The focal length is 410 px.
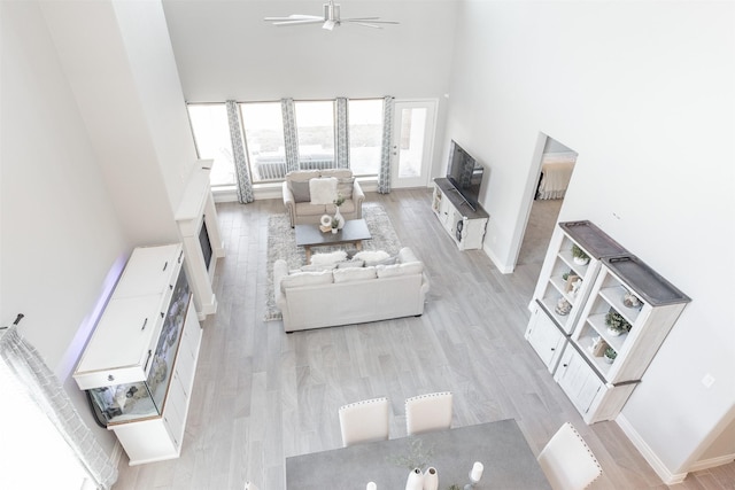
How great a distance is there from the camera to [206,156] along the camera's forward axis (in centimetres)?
930

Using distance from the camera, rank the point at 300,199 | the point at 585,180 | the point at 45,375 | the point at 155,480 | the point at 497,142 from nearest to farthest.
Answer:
the point at 45,375 < the point at 155,480 < the point at 585,180 < the point at 497,142 < the point at 300,199

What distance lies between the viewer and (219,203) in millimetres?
9242

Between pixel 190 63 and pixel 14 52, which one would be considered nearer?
pixel 14 52

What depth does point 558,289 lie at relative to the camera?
16.3ft

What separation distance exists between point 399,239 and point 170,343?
4632 mm

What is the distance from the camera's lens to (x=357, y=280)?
5465 millimetres

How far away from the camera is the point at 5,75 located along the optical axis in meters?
3.15

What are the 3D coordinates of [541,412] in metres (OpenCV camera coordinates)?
(2.04, 1.97, 4.75)

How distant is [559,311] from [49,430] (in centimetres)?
528

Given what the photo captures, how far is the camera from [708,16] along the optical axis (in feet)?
11.0

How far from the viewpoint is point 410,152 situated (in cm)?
973

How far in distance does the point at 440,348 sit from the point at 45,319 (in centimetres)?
436

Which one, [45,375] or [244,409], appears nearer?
[45,375]

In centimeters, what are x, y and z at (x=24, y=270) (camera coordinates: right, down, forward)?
(-267, 20, 315)

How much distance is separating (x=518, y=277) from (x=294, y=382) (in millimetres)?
4160

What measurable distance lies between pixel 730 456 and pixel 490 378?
95.2 inches

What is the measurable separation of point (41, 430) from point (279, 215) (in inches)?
236

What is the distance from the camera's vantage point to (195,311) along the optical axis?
579cm

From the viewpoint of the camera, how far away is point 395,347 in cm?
558

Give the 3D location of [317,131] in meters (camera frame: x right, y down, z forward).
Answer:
(-1.27, -2.90, 10.32)

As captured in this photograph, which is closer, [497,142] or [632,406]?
[632,406]

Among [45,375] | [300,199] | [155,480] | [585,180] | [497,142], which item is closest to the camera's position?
[45,375]
